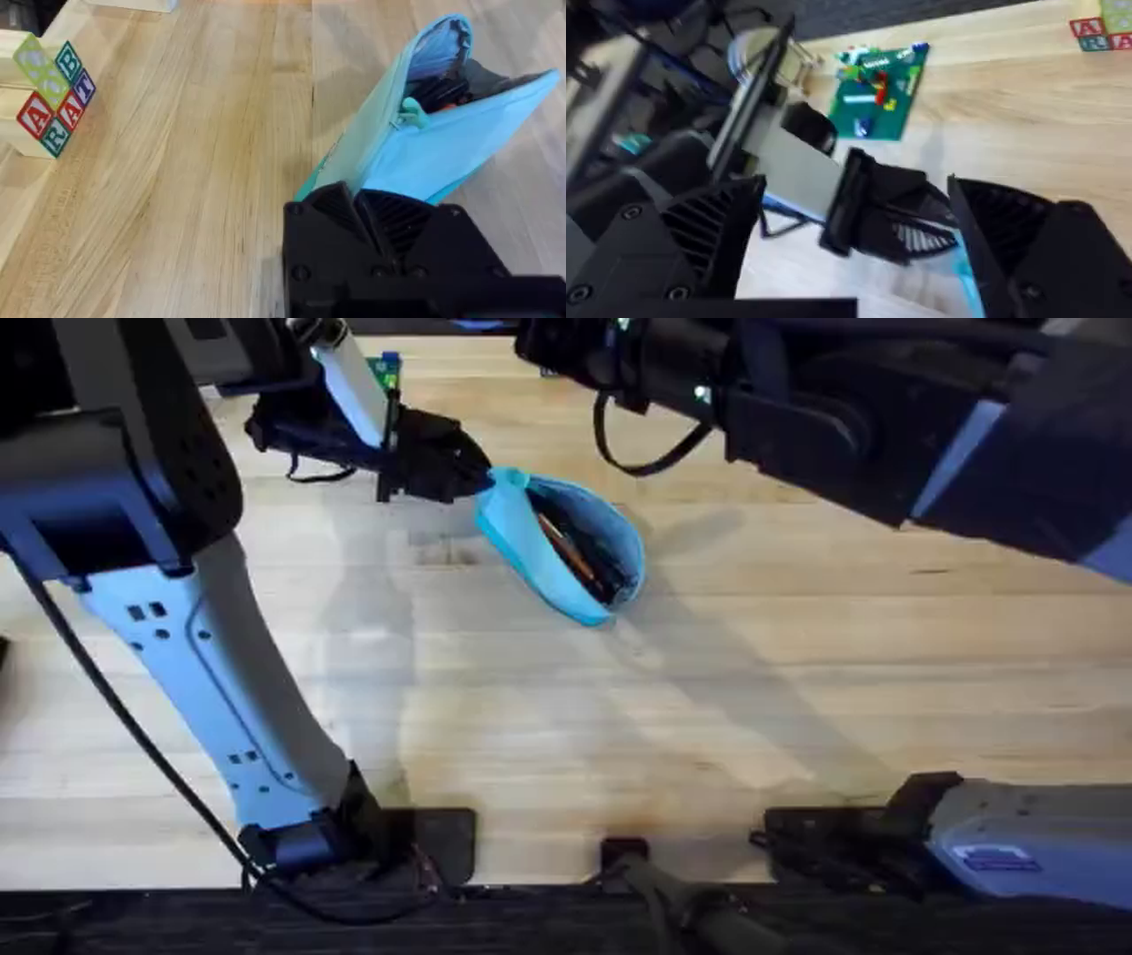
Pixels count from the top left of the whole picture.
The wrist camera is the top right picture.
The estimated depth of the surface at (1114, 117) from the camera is 1.3 feet.
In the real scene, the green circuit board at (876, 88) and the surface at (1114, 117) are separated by 1.0 feet, point to point.
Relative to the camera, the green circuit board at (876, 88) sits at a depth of 2.0 feet.
